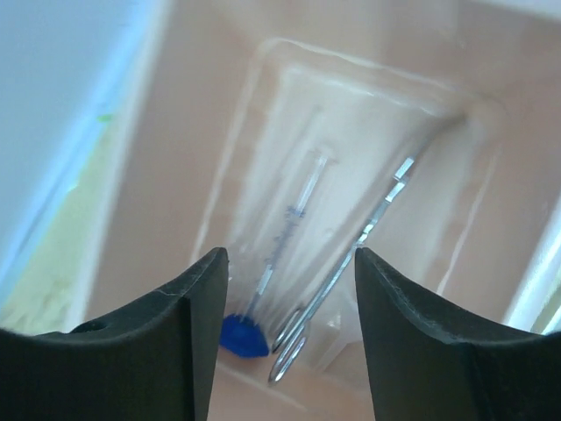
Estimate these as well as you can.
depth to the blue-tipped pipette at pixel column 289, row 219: 323 millimeters
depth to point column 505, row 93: 218 millimeters
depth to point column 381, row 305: 102 millimeters
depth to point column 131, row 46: 365 millimeters
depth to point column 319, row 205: 315 millimeters
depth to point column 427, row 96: 276 millimeters
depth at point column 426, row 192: 290 millimeters
